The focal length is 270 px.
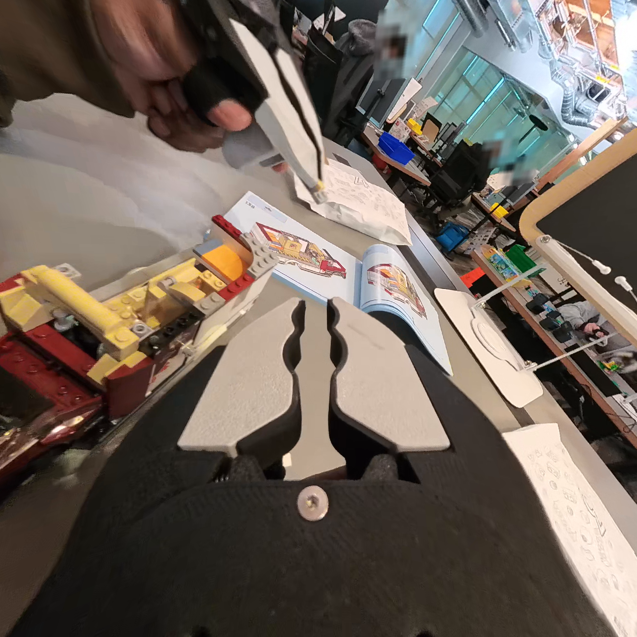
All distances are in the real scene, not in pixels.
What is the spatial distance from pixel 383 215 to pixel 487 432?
45.8cm

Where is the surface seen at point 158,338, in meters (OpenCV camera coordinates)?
(-0.071, 0.009, 0.119)

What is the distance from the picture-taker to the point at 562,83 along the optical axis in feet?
16.327

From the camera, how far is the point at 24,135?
0.740 ft

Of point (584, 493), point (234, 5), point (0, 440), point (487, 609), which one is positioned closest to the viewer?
point (487, 609)

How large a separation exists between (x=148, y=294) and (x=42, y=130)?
24.2 cm

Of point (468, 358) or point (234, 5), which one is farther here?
point (468, 358)

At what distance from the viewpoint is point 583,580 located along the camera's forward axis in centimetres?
22.2

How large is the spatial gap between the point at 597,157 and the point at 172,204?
2.040 ft

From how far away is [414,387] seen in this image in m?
0.079

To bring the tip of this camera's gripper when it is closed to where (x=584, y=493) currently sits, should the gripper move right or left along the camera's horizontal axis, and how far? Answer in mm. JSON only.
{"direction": "right", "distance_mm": 323}

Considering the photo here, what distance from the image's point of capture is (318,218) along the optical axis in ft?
1.379

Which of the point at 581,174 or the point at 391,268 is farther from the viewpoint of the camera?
the point at 581,174

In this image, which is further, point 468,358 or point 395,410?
point 468,358

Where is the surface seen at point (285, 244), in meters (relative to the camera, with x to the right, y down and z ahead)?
(-0.040, -0.089, 0.324)

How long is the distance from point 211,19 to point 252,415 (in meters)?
0.195

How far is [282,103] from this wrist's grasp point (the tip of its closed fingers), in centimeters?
12.8

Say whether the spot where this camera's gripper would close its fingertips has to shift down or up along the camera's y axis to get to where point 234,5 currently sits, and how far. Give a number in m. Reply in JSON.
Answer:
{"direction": "up", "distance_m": 0.170}

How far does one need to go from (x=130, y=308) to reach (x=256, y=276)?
0.080m

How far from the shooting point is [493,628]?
1.46 inches

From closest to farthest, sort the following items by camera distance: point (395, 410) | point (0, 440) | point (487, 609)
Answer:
point (487, 609) < point (395, 410) < point (0, 440)

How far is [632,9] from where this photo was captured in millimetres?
2536

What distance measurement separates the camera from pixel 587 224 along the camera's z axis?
41.7 cm

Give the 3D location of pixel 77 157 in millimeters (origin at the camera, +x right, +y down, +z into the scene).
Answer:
(-218, -145, 241)

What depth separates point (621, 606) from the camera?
0.230 metres

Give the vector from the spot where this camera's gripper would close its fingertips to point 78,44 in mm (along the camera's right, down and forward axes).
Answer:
(-148, -161, 21)

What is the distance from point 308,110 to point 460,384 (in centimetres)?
34.5
